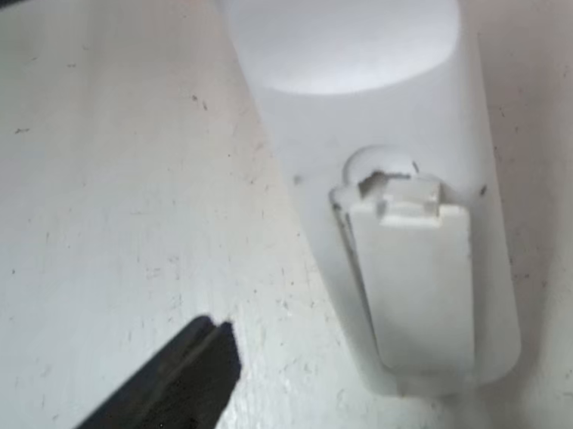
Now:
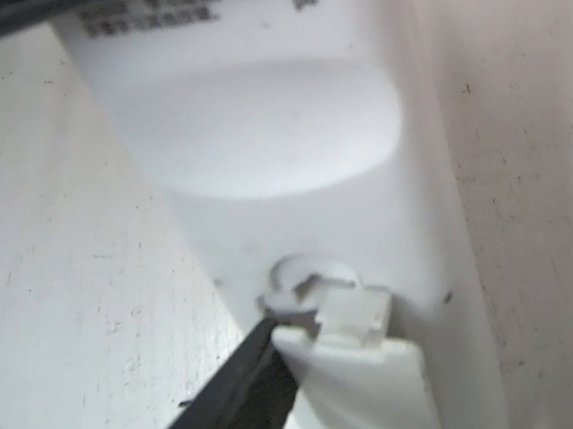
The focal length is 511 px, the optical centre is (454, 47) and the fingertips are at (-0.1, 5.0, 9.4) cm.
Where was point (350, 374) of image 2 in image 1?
[411, 242]
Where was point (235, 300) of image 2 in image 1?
[310, 196]
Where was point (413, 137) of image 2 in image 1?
[467, 43]
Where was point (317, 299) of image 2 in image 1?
[377, 192]
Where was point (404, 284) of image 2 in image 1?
[451, 174]
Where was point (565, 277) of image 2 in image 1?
[560, 205]
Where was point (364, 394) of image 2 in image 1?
[420, 265]
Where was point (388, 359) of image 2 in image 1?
[444, 222]
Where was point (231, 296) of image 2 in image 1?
[307, 192]
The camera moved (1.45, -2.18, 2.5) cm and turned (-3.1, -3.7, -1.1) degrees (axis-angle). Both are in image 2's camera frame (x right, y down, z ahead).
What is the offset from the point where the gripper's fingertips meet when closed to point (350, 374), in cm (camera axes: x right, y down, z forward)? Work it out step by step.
Match in image 1: (411, 242)
Lens distortion: small
Corrected for the turn = (411, 242) rotated by (3.1, 3.7, 1.1) degrees = (441, 210)
Disparity in y = 210 - 374 = -164 px
Pixels from centre = 210 - 47 = 163 px
Depth = (focal length * move down - pixels from centre * move ahead) / disparity = (511 * (-2.18) - 163 * 2.5) / (-164) = (-1113.98 - 407.5) / (-164) = -1521.48 / (-164) = 9.3 cm
Right of the camera ~ -1.9 cm
Down from the camera ~ 5.6 cm
From the fingertips = (right, down, depth) - fingertips = (-1.9, 5.6, 9.3) - (-0.1, 5.0, 9.4) = (-1.8, 0.6, -0.1) cm
Would the fingertips close on that exact spot? yes
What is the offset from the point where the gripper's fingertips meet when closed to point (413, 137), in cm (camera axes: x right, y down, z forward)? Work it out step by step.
Match in image 1: (467, 43)
Lens distortion: small
Corrected for the turn = (467, 43) rotated by (3.1, 3.7, 1.1) degrees = (501, 16)
Disparity in y = 16 - 137 = -121 px
Pixels from centre = 16 - 47 = -31 px
Depth = (focal length * move down - pixels from centre * move ahead) / disparity = (511 * (-2.18) - (-31) * 2.5) / (-121) = (-1113.98 - (-77.5)) / (-121) = -1036.48 / (-121) = 8.6 cm
Right of the camera = (x - centre x) * depth / focal length = (413 - 454) * 8.6 / 511 = -0.7 cm
Down from the camera = (y - centre y) * depth / focal length = (137 - 47) * 8.6 / 511 = 1.5 cm
From the fingertips = (right, down, depth) - fingertips = (-0.7, 1.5, 8.6) - (-0.1, 5.0, 9.4) = (-0.6, -3.5, -0.8) cm
Would the fingertips close on that exact spot? no
